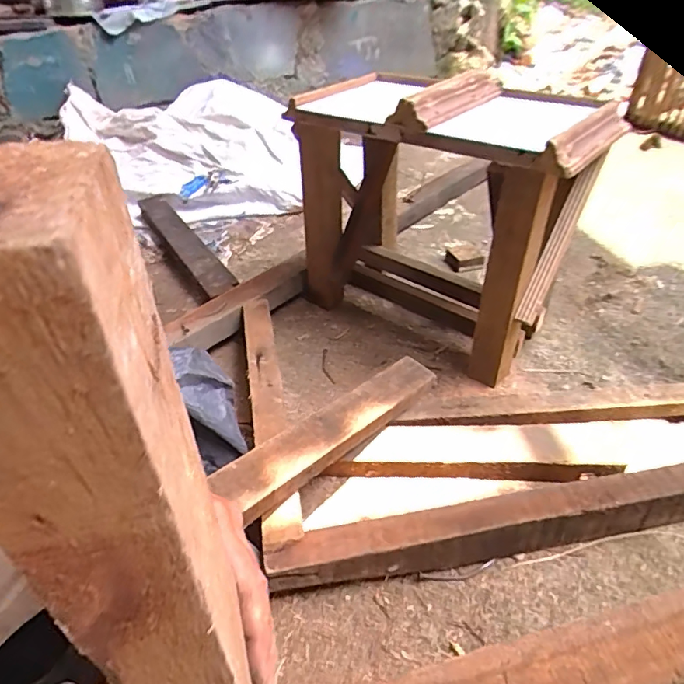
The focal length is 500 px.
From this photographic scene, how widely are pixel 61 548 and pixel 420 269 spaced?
72.6 cm

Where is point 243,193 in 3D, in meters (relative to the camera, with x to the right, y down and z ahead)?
(-0.222, -0.336, 1.139)

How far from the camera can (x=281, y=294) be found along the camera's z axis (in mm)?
823

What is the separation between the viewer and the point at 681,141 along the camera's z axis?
1460 millimetres

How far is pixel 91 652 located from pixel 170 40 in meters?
1.528

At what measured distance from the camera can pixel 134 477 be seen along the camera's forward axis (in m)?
0.113

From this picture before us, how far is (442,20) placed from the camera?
159.0 cm

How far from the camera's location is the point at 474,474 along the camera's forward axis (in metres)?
0.546

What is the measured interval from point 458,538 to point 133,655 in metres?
0.339

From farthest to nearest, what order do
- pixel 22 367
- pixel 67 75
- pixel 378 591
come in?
pixel 67 75
pixel 378 591
pixel 22 367

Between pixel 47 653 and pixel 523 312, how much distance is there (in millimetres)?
557

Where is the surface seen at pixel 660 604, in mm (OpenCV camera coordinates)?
(258, 212, 409)

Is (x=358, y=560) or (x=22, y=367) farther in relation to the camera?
(x=358, y=560)

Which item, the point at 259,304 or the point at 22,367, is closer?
the point at 22,367

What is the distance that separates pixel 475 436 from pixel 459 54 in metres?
1.357

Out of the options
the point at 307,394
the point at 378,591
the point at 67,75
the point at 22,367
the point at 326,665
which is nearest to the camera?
the point at 22,367

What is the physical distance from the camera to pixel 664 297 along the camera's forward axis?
0.822 metres

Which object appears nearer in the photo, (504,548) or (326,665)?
(326,665)

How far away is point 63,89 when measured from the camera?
1.346 meters

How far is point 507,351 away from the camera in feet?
2.071

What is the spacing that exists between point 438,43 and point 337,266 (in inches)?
44.99

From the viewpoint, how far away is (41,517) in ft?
0.373

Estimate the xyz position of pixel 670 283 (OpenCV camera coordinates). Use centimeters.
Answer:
(55.8, -10.0, 85.7)
